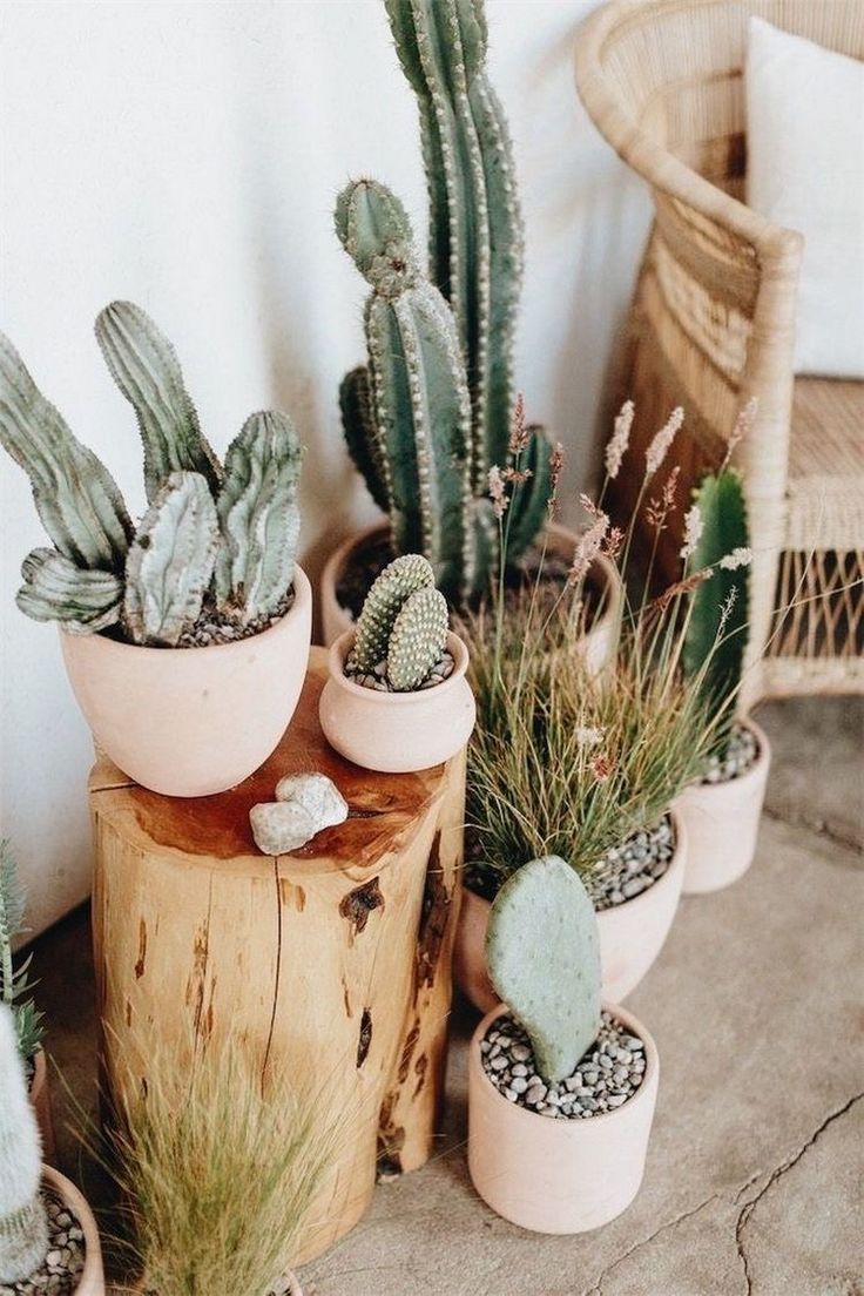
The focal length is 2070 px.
Question: If I drew a straight line from the spot at pixel (86, 612) to the potted plant seen at (589, 746), how long would it be (metres)?
Answer: 0.48

Question: If I drew a straight line from the tall columnar cactus seen at (410, 390) to the wooden stump stool seen at (291, 944), how long would it be (metres)?
Answer: 0.53

Question: If I drew a straight line from the terracotta pot seen at (555, 544) to the spot at pixel (54, 161), how long would it be (metres)?
Answer: 0.69

Question: If I drew a straight line from the spot at pixel (162, 865) to the spot at pixel (764, 12), how long would it be (metres)?
Answer: 1.18

Question: What's the camera depth reading for the terracotta pot seen at (555, 544) (metres)?
Answer: 2.14

Question: Estimate depth: the wooden stump stool. Measure in metres.
Answer: 1.59

